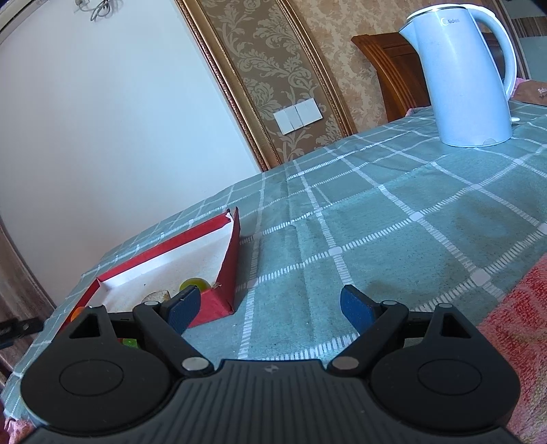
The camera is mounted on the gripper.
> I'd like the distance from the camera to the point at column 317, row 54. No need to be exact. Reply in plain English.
I'd say 82 centimetres.
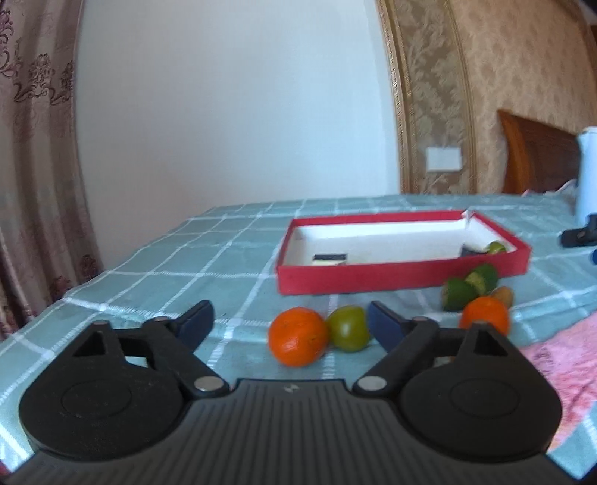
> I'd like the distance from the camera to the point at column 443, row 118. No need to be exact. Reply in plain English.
I'd say 90 centimetres.
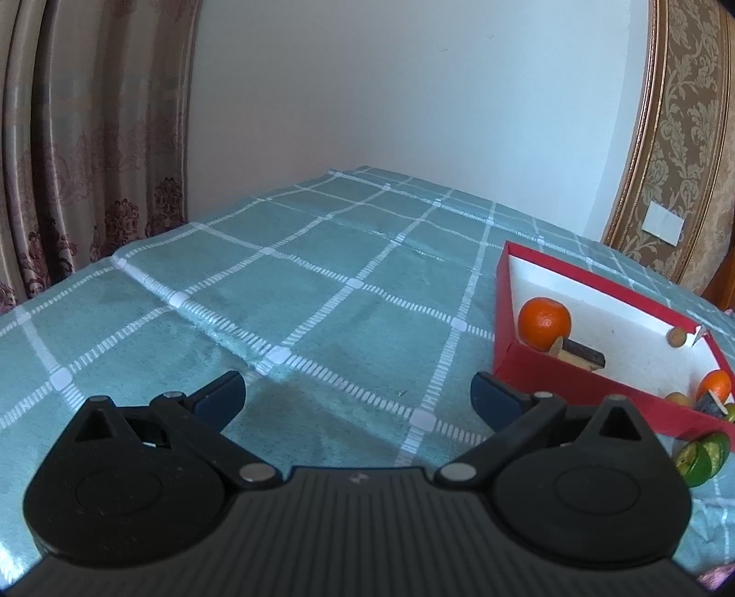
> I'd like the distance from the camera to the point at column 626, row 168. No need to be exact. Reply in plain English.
I'd say 64 centimetres.
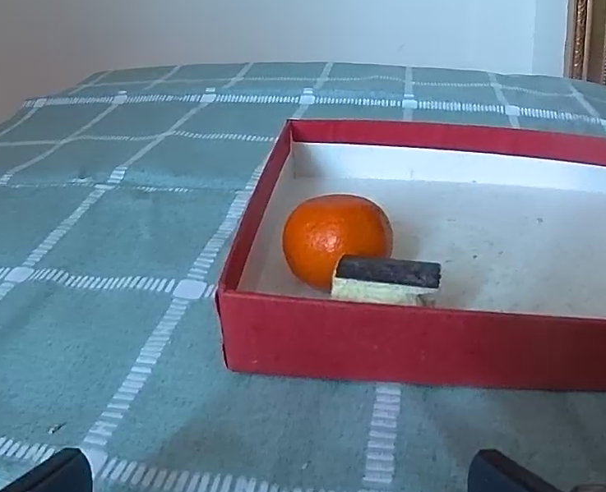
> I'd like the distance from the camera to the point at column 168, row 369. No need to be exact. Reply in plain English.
I'd say 21 centimetres.
